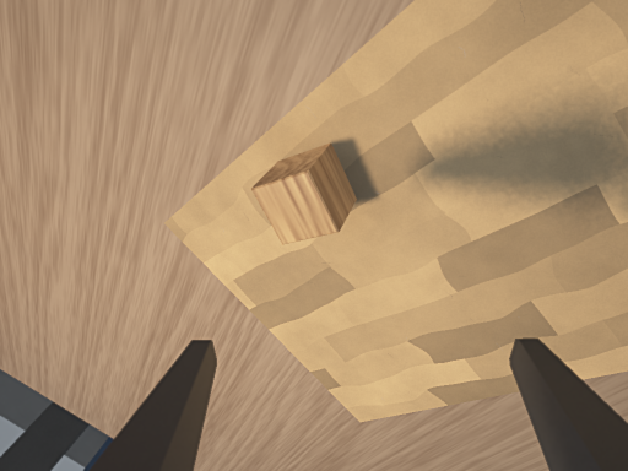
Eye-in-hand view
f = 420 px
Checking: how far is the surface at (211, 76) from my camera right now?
Approx. 252 mm.
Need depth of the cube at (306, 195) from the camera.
Approx. 227 mm.
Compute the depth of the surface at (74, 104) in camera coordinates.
Approx. 301 mm.
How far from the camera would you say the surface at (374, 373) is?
Approx. 351 mm.
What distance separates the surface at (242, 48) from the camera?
Approx. 236 mm.
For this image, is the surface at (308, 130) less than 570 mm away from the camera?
Yes.
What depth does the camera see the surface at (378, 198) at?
Approx. 258 mm.
